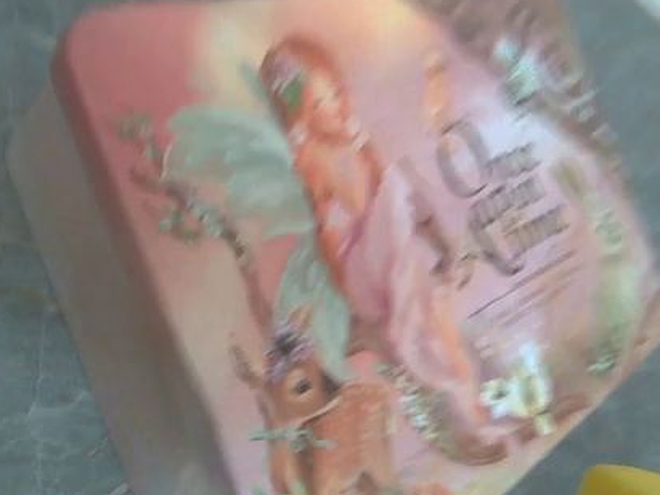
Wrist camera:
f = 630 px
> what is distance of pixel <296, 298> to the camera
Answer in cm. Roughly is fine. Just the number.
18
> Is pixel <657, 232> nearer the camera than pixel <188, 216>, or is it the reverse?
pixel <188, 216>
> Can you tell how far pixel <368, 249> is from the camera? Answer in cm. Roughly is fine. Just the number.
20
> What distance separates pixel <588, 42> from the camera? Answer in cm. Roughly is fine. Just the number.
51
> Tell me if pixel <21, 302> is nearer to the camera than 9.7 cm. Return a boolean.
false
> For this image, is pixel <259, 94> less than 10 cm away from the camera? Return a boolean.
false
